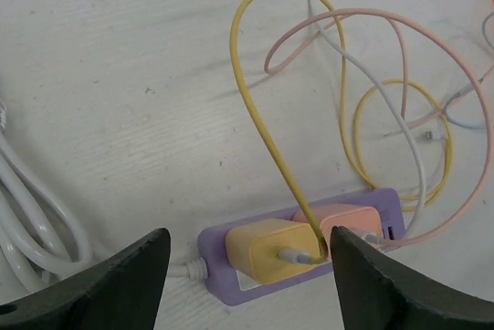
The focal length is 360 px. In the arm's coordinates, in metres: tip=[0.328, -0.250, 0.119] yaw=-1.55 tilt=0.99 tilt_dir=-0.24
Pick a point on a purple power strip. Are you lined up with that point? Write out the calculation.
Purple power strip: at (223, 282)
Where the gripper would land if lowered straight down: (198, 222)
Offset right in the picture ≈ 0.011 m
Offset up in the picture ≈ -0.037 m
Picture right, in the arm's axes = (cos(yaw), sin(yaw)) = (cos(-1.55), sin(-1.55)) = (0.021, -1.000)
Picture up, in the arm's axes = (-sin(yaw), cos(yaw)) = (1.000, 0.021)
Move = offset right · picture right + offset up · picture up = 0.011 · (0.021, -1.000) + (-0.037) · (1.000, 0.021) = (-0.037, -0.012) m
Target = tip + move = (0.328, -0.250) + (-0.037, -0.012) = (0.291, -0.262) m
Length of the move = √((-0.037)² + (-0.012)²) = 0.039 m
Lined up (within 0.02 m)? 0.039 ≥ 0.02, so no
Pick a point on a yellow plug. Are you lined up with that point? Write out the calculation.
Yellow plug: at (256, 244)
Where the gripper would land if lowered straight down: (198, 222)
Offset right in the picture ≈ 0.016 m
Offset up in the picture ≈ -0.009 m
Picture right, in the arm's axes = (cos(yaw), sin(yaw)) = (cos(-1.55), sin(-1.55)) = (0.021, -1.000)
Picture up, in the arm's axes = (-sin(yaw), cos(yaw)) = (1.000, 0.021)
Move = offset right · picture right + offset up · picture up = 0.016 · (0.021, -1.000) + (-0.009) · (1.000, 0.021) = (-0.009, -0.016) m
Target = tip + move = (0.328, -0.250) + (-0.009, -0.016) = (0.319, -0.266) m
Length of the move = √((-0.009)² + (-0.016)²) = 0.018 m
Lined up (within 0.02 m)? 0.018 < 0.02, so yes
